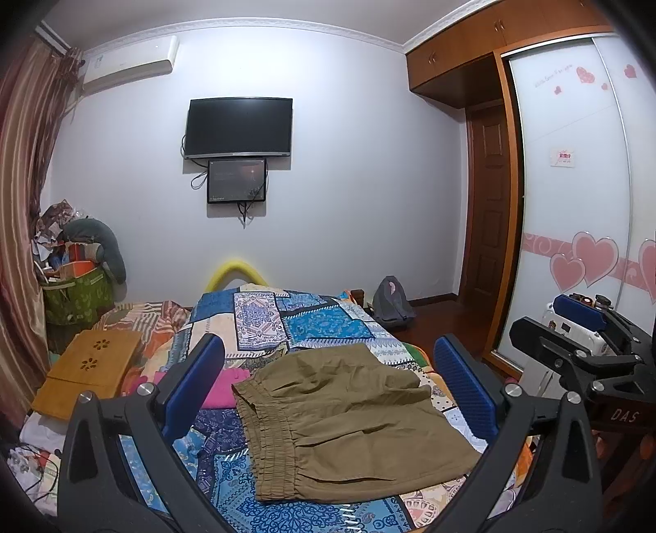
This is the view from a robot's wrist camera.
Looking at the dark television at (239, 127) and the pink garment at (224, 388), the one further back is the dark television.
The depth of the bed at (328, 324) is 0.82 m.
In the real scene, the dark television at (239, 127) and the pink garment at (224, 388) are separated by 1.55 m, point to point.
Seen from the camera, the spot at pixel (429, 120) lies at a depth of 1.95 m.
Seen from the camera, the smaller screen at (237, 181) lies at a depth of 1.51 m.
